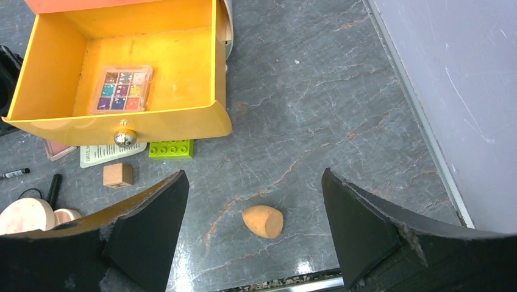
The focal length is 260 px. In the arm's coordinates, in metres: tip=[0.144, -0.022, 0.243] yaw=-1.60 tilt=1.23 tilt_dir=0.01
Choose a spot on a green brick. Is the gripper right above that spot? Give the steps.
Green brick: pixel (167, 149)
Where the gripper would land: (273, 212)
Error right in the picture ≈ -0.159 m
Error up in the picture ≈ 0.096 m
Picture right, in the arm's axes = (cos(yaw), sin(yaw)) = (cos(-1.60), sin(-1.60)) = (-0.029, -1.000)
Picture up, in the arm's axes = (-sin(yaw), cos(yaw)) = (1.000, -0.029)
Move = error right * picture right + error up * picture up = -0.159 * (-0.029, -1.000) + 0.096 * (1.000, -0.029) = (0.101, 0.156) m
Goal = tip + move = (0.144, -0.022) + (0.101, 0.156) = (0.245, 0.134) m
Length of the move = sqrt(0.101^2 + 0.156^2) = 0.186 m
Lined up (within 0.02 m)? 0.186 >= 0.02, so no
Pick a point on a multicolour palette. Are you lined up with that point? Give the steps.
Multicolour palette: pixel (124, 80)
Where the gripper would land: (273, 212)
Error right in the picture ≈ -0.191 m
Error up in the picture ≈ 0.164 m
Picture right, in the arm's axes = (cos(yaw), sin(yaw)) = (cos(-1.60), sin(-1.60)) = (-0.029, -1.000)
Picture up, in the arm's axes = (-sin(yaw), cos(yaw)) = (1.000, -0.029)
Move = error right * picture right + error up * picture up = -0.191 * (-0.029, -1.000) + 0.164 * (1.000, -0.029) = (0.170, 0.186) m
Goal = tip + move = (0.144, -0.022) + (0.170, 0.186) = (0.314, 0.164) m
Length of the move = sqrt(0.170^2 + 0.186^2) = 0.252 m
Lined up (within 0.02 m)? 0.252 >= 0.02, so no
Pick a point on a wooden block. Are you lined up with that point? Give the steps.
Wooden block: pixel (117, 176)
Where the gripper would land: (273, 212)
Error right in the picture ≈ -0.227 m
Error up in the picture ≈ 0.053 m
Picture right, in the arm's axes = (cos(yaw), sin(yaw)) = (cos(-1.60), sin(-1.60)) = (-0.029, -1.000)
Picture up, in the arm's axes = (-sin(yaw), cos(yaw)) = (1.000, -0.029)
Move = error right * picture right + error up * picture up = -0.227 * (-0.029, -1.000) + 0.053 * (1.000, -0.029) = (0.060, 0.225) m
Goal = tip + move = (0.144, -0.022) + (0.060, 0.225) = (0.204, 0.203) m
Length of the move = sqrt(0.060^2 + 0.225^2) = 0.233 m
Lined up (within 0.02 m)? 0.233 >= 0.02, so no
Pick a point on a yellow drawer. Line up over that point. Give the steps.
Yellow drawer: pixel (166, 34)
Where the gripper would land: (273, 212)
Error right in the picture ≈ -0.144 m
Error up in the picture ≈ 0.239 m
Picture right, in the arm's axes = (cos(yaw), sin(yaw)) = (cos(-1.60), sin(-1.60)) = (-0.029, -1.000)
Picture up, in the arm's axes = (-sin(yaw), cos(yaw)) = (1.000, -0.029)
Move = error right * picture right + error up * picture up = -0.144 * (-0.029, -1.000) + 0.239 * (1.000, -0.029) = (0.243, 0.137) m
Goal = tip + move = (0.144, -0.022) + (0.243, 0.137) = (0.387, 0.115) m
Length of the move = sqrt(0.243^2 + 0.137^2) = 0.279 m
Lined up to begin with (within 0.02 m)? 0.279 >= 0.02, so no
